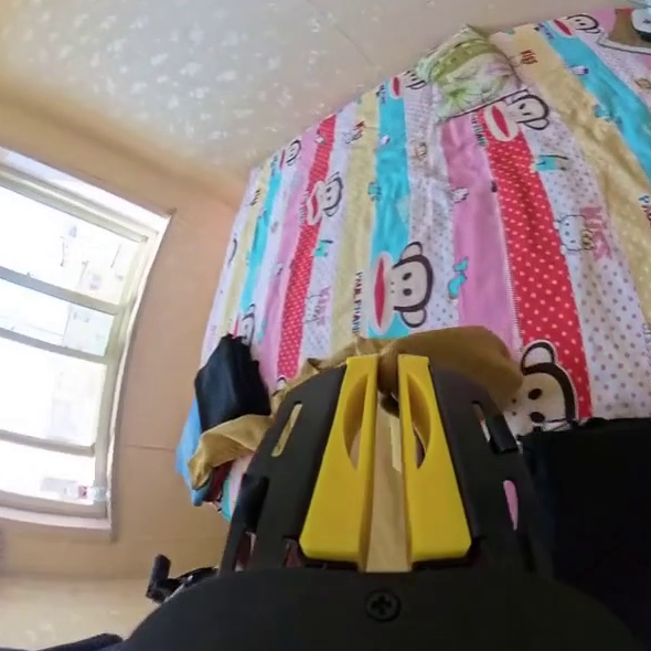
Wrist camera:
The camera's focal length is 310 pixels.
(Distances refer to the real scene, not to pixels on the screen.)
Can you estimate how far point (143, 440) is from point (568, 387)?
approximately 1.69 m
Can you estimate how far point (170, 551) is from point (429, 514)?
approximately 1.89 m
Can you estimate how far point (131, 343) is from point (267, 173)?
approximately 1.03 m
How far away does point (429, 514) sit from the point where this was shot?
approximately 0.06 m
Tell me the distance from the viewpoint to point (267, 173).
approximately 1.36 m
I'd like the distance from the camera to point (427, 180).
approximately 0.65 m
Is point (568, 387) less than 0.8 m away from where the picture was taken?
yes
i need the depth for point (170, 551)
approximately 1.28 m
